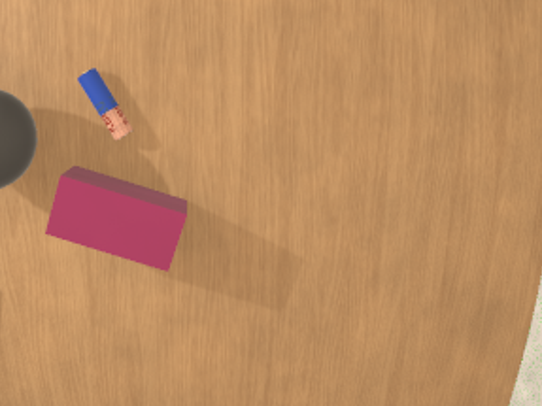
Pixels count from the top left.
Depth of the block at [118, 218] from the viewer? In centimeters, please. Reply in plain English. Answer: The depth at the block at [118, 218] is 30.9 centimetres.
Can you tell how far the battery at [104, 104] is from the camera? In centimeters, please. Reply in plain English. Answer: From where the picture was taken, the battery at [104, 104] is about 32.3 centimetres away.
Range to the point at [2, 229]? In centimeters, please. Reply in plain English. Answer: The depth at the point at [2, 229] is 34.0 centimetres.
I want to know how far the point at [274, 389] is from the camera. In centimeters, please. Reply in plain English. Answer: Looking through the camera, the point at [274, 389] is about 40.4 centimetres away.
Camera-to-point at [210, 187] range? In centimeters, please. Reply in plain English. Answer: The point at [210, 187] sits 36.1 centimetres from the camera.
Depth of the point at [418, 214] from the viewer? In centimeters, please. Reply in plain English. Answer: Seen from the camera, the point at [418, 214] lies at a depth of 39.2 centimetres.
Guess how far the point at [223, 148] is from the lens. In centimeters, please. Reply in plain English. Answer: The point at [223, 148] lies at roughly 35.6 centimetres from the camera.
